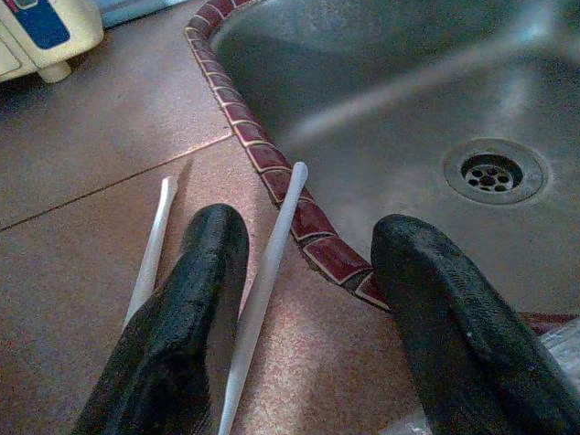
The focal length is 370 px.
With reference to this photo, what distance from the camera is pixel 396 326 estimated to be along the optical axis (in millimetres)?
92

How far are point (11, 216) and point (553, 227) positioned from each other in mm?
352

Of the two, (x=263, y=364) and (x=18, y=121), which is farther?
(x=18, y=121)

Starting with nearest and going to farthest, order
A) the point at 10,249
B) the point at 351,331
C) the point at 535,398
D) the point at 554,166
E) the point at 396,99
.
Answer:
the point at 535,398, the point at 351,331, the point at 10,249, the point at 554,166, the point at 396,99

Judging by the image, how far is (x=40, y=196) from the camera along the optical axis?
169 mm

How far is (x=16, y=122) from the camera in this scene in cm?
21.9

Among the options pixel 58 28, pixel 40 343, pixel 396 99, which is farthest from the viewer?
pixel 396 99

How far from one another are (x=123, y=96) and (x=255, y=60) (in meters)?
0.136

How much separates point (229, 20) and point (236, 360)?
267mm

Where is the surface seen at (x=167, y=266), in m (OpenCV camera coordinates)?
(-0.042, 0.017, 0.128)

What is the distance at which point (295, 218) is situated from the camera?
0.410 feet

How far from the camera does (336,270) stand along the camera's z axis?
4.25 inches

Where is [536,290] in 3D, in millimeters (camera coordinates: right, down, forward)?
(176, 52, 260)

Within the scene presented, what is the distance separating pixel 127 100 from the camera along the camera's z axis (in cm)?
20.9

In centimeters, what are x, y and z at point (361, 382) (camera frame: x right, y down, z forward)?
(1.7, 3.9, 8.7)

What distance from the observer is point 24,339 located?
120 millimetres

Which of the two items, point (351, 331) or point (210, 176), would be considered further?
point (210, 176)

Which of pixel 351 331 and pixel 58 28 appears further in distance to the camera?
pixel 58 28

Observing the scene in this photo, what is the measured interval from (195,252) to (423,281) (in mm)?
50

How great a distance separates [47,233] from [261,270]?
0.098 m

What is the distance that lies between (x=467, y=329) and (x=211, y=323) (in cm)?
4.4

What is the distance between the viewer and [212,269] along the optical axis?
78mm

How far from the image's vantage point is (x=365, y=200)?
0.324 metres
